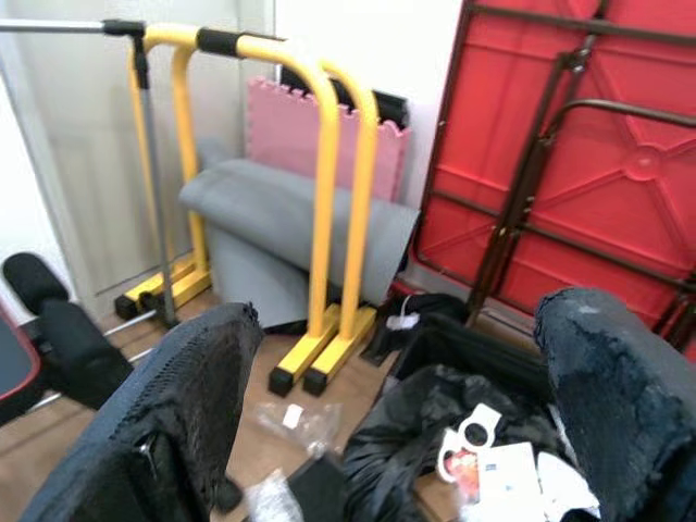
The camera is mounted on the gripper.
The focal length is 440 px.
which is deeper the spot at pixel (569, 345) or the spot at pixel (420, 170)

The spot at pixel (420, 170).

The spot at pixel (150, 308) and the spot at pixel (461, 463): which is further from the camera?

The spot at pixel (150, 308).

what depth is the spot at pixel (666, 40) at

0.767 metres.

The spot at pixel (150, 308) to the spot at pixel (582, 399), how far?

1.283 metres.

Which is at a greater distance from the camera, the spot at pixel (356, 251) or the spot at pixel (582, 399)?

The spot at pixel (356, 251).

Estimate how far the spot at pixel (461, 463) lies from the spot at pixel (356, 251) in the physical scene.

0.493 metres.

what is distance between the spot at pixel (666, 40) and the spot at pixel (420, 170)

0.584 metres.

